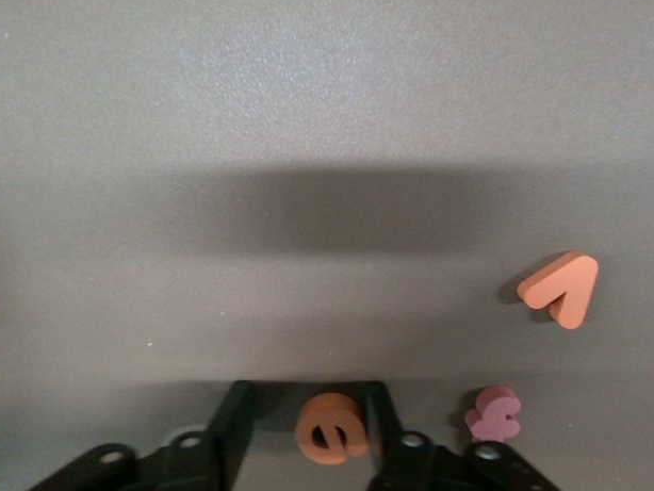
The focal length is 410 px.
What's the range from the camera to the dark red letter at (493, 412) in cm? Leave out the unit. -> 14.5
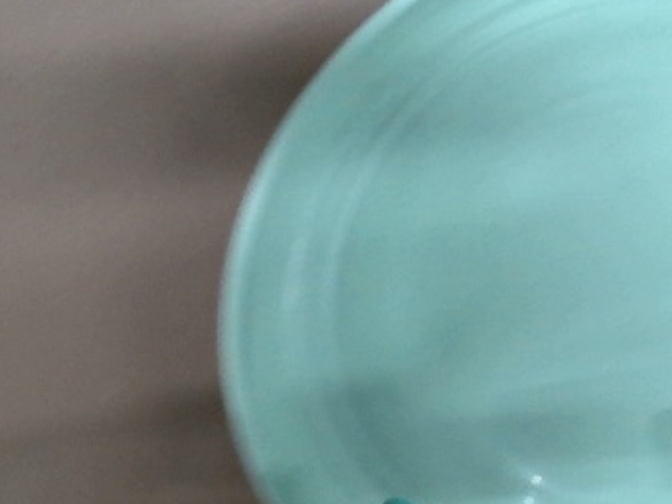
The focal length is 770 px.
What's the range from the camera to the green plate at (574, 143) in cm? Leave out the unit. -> 17.2
